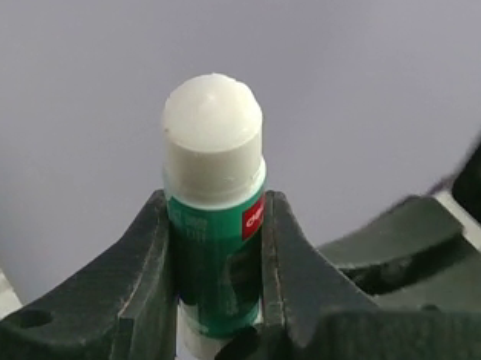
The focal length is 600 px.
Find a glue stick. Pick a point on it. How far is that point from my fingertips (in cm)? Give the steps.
Where the fingertips would meet: at (223, 204), depth: about 14.9 cm
Glue stick: at (212, 114), depth: about 10.2 cm
Ahead = object depth - fingertip depth = 10.2 - 14.9 = -4.7 cm
Right of the fingertips: about 0.0 cm
Down from the fingertips: about -2.1 cm
Total distance = sqrt(ahead^2 + right^2 + down^2) = sqrt((-4.7)^2 + 0.0^2 + (-2.1)^2) = 5.1 cm
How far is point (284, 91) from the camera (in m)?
0.773
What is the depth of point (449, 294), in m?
0.203
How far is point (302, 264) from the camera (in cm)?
9.7
